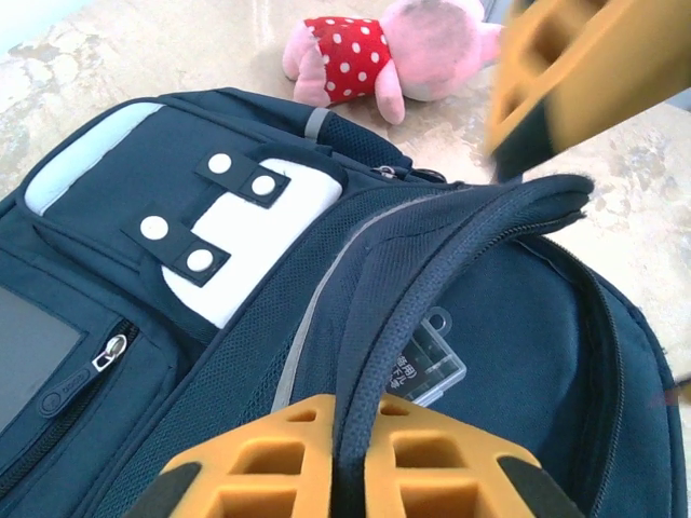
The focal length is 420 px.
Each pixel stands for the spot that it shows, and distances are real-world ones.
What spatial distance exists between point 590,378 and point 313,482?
0.579 feet

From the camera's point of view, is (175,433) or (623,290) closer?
(175,433)

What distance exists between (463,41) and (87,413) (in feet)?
1.280

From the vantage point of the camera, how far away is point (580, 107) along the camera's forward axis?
0.338 ft

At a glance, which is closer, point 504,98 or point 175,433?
point 504,98

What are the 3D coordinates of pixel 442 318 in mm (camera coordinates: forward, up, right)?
(200, -30, 48)

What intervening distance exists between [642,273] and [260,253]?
32.6 cm

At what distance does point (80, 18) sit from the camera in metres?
0.456

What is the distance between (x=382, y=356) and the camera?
7.0cm

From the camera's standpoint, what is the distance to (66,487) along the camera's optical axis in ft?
0.620

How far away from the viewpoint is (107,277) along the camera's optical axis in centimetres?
23.8

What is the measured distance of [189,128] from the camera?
0.282 metres

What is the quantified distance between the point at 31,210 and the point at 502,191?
0.276 m

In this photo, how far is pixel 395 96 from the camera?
38.6cm

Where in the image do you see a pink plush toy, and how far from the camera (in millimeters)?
(373, 55), 378 millimeters

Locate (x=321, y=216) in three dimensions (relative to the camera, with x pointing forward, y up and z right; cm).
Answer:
(24.8, 2.3, -1.2)

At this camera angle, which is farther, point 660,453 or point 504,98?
point 660,453

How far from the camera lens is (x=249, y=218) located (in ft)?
0.822
